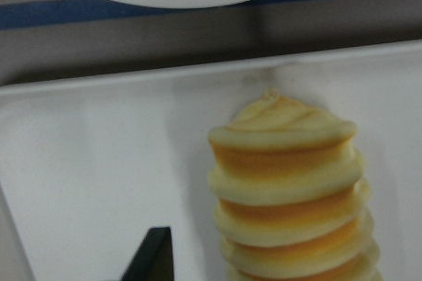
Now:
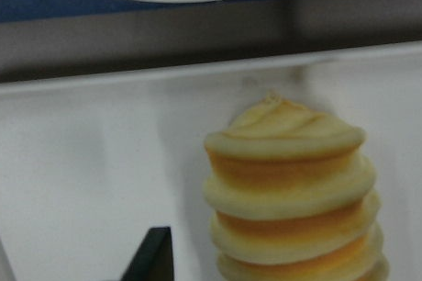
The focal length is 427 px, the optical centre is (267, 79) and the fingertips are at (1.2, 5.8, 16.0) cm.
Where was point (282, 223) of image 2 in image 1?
[280, 208]
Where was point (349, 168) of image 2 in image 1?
[341, 158]
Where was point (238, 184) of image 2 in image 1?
[240, 173]
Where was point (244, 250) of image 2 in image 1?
[245, 233]
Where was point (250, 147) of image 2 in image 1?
[251, 139]
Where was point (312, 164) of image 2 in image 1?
[307, 154]
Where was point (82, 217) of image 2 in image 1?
[94, 208]
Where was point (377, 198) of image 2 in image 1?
[367, 186]
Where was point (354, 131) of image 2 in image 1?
[345, 125]
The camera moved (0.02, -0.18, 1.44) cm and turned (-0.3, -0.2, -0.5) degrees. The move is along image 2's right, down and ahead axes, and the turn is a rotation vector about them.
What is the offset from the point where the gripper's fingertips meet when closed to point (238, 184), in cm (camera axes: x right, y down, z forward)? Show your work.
Same point in image 1: (240, 173)
Lens distortion: small
With the camera's turn undone = (240, 173) rotated by (0.3, 0.2, 0.5) degrees = (241, 170)
Disparity in y = 170 - 184 = -14 px
Pixels from centre = 170 - 79 = 91 px
Depth = (focal length * move down - pixels from centre * move ahead) / disparity = (427 * (-0.18) - 91 * 1.44) / (-14) = (-76.86 - 131.04) / (-14) = -207.9 / (-14) = 14.8 cm
Right of the camera = (x - centre x) * depth / focal length = (238 - 267) * 14.8 / 427 = -1.0 cm
Down from the camera = (y - centre y) * depth / focal length = (184 - 79) * 14.8 / 427 = 3.6 cm
From the fingertips = (right, down, depth) - fingertips = (-1.0, 3.6, 14.8) - (1.2, 5.8, 16.0) = (-2.2, -2.2, -1.2) cm
If I closed now, would that point be between the fingertips? no
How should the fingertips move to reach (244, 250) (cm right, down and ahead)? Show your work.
Same point in image 1: (245, 233)
Lens distortion: small
With the camera's turn undone = (245, 233) rotated by (0.3, 0.2, 0.5) degrees = (245, 230)
Disparity in y = 230 - 250 = -20 px
Pixels from centre = 230 - 79 = 151 px
Depth = (focal length * move down - pixels from centre * move ahead) / disparity = (427 * (-0.18) - 151 * 1.44) / (-20) = (-76.86 - 217.44) / (-20) = -294.3 / (-20) = 14.7 cm
Right of the camera = (x - centre x) * depth / focal length = (244 - 267) * 14.7 / 427 = -0.8 cm
Down from the camera = (y - centre y) * depth / focal length = (250 - 79) * 14.7 / 427 = 5.9 cm
From the fingertips = (right, down, depth) - fingertips = (-0.8, 5.9, 14.7) - (1.2, 5.8, 16.0) = (-2.0, 0.1, -1.3) cm
If I closed now, would that point be between the fingertips? yes
